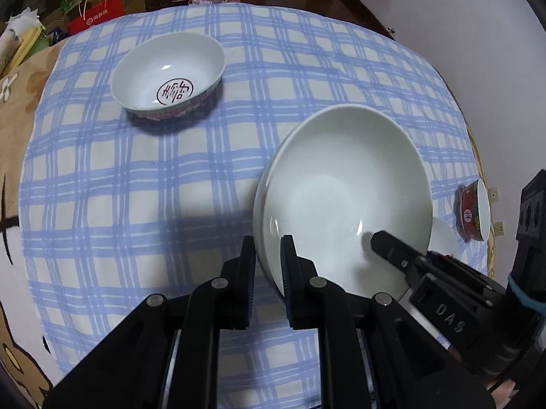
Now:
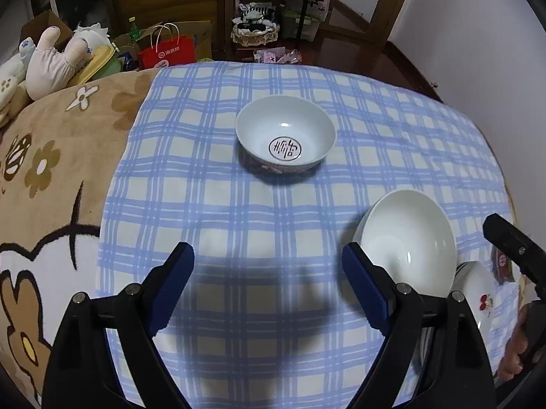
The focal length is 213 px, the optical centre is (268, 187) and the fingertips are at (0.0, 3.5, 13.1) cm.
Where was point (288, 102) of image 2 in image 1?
[175, 40]
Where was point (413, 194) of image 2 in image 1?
[336, 116]
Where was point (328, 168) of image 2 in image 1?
[226, 106]
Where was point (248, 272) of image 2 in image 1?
[132, 241]
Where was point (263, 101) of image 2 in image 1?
[146, 46]
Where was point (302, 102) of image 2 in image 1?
[193, 36]
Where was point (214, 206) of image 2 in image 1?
[99, 170]
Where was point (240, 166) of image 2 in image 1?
[126, 121]
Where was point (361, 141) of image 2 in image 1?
[272, 72]
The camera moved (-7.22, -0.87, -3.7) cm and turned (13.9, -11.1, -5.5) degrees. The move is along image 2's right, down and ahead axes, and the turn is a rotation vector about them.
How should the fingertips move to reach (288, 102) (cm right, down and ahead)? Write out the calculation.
Same point in image 1: (175, 40)
Lens distortion: too large to triangulate
Depth by eye: about 26.0 cm
Right of the camera: about 2.6 cm
Down from the camera: about -11.1 cm
From the fingertips = (right, down, depth) - fingertips = (2.6, -11.1, 26.0) - (0.0, 3.5, 13.1) = (2.6, -14.6, 12.9) cm
Between the fingers? no
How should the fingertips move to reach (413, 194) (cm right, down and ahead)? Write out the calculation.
Same point in image 1: (336, 116)
Lens distortion: too large to triangulate
Depth by eye: about 19.2 cm
Right of the camera: about 15.7 cm
Down from the camera: about 0.8 cm
From the fingertips = (right, down, depth) - fingertips = (15.7, 0.8, 19.2) - (0.0, 3.5, 13.1) = (15.7, -2.7, 6.1) cm
Between the fingers? no
